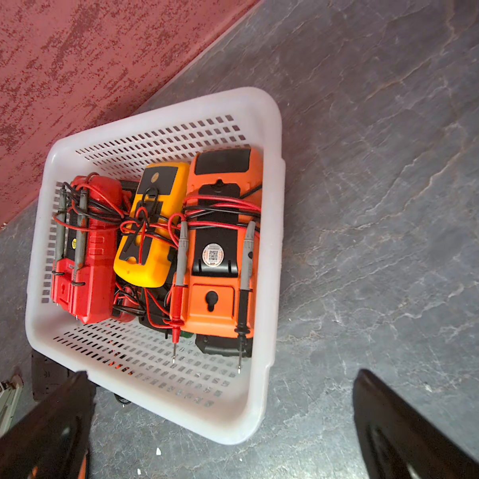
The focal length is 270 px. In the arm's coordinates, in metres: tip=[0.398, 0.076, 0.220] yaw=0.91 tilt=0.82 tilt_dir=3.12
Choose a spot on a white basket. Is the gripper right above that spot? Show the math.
White basket: pixel (194, 391)
Going straight down, the gripper lands at: (332, 320)
Offset right in the picture ≈ -0.105 m
Offset up in the picture ≈ -0.057 m
Picture right, in the arm's axes = (cos(yaw), sin(yaw)) = (cos(0.91), sin(0.91)) = (0.614, 0.790)
Picture up, in the arm's axes = (-sin(yaw), cos(yaw)) = (-0.790, 0.614)
Move = offset right * picture right + offset up * picture up = -0.105 * (0.614, 0.790) + (-0.057) * (-0.790, 0.614) = (-0.019, -0.118) m
New position = tip + move = (0.398, 0.076) + (-0.019, -0.118) = (0.379, -0.042) m
Distance to move = sqrt((-0.019)^2 + (-0.118)^2) = 0.120 m
Lined up (within 0.02 m)? 0.120 >= 0.02, so no
